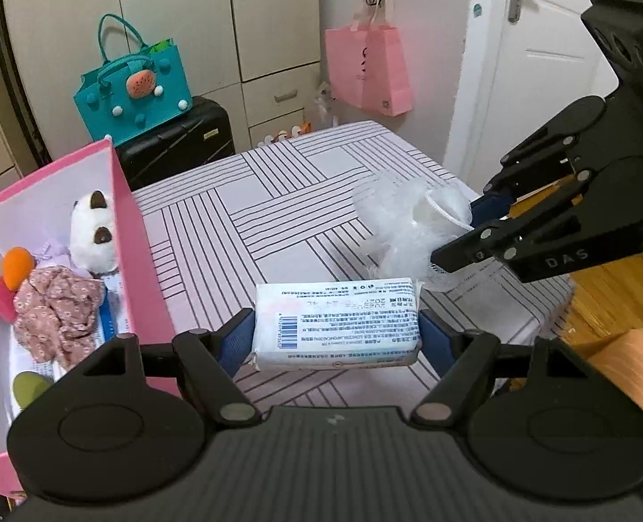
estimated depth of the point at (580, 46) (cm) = 78.5
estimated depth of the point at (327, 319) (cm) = 14.9
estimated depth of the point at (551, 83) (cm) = 86.0
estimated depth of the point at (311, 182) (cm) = 39.5
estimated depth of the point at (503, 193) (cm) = 19.3
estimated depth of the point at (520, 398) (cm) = 5.9
